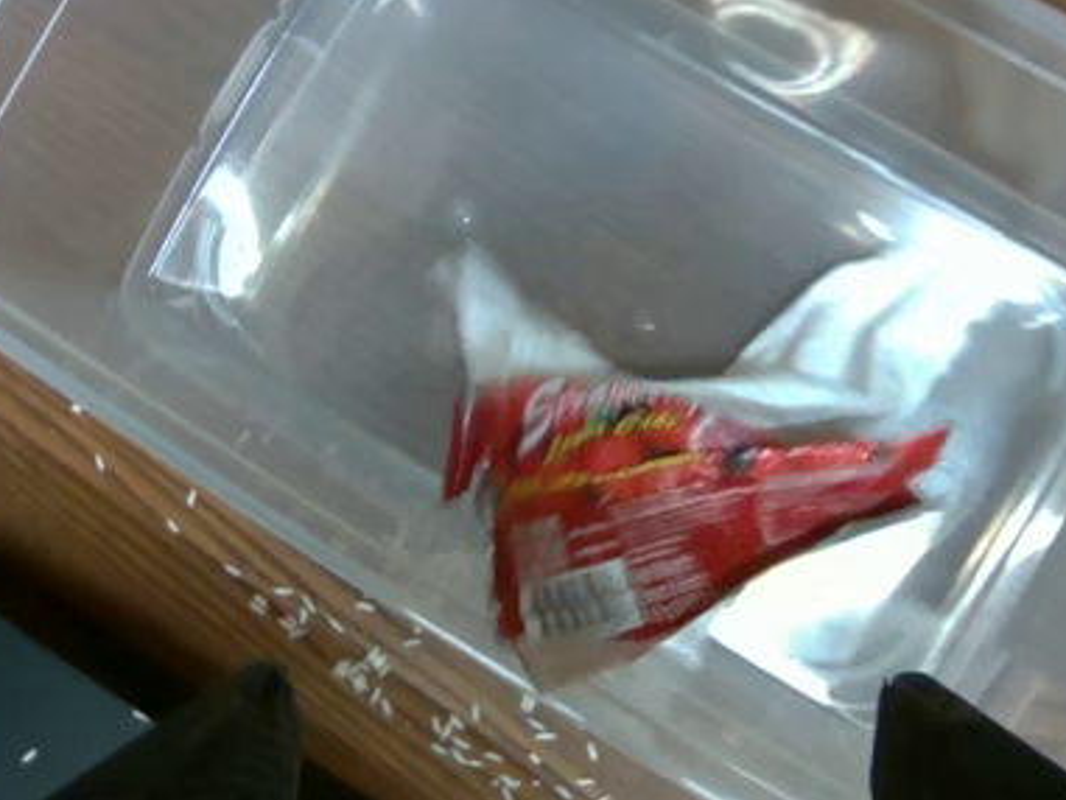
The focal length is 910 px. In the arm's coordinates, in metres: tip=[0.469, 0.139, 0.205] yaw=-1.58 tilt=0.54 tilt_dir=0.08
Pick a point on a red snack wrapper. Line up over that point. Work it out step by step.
Red snack wrapper: at (616, 485)
Where the gripper would land: (624, 543)
Error right in the image ≈ -0.001 m
Error up in the image ≈ 0.021 m
Image right, in the arm's axes = (cos(yaw), sin(yaw)) = (cos(-1.58), sin(-1.58)) = (-0.009, -1.000)
Image up, in the arm's axes = (-sin(yaw), cos(yaw)) = (1.000, -0.009)
Move = error right × image right + error up × image up = -0.001 × (-0.009, -1.000) + 0.021 × (1.000, -0.009) = (0.021, 0.001) m
Goal = tip + move = (0.469, 0.139) + (0.021, 0.001) = (0.490, 0.140) m
Length of the move = √(0.021² + 0.001²) = 0.021 m
Lined up before the move (within 0.02 m)? 0.021 ≥ 0.02, so no
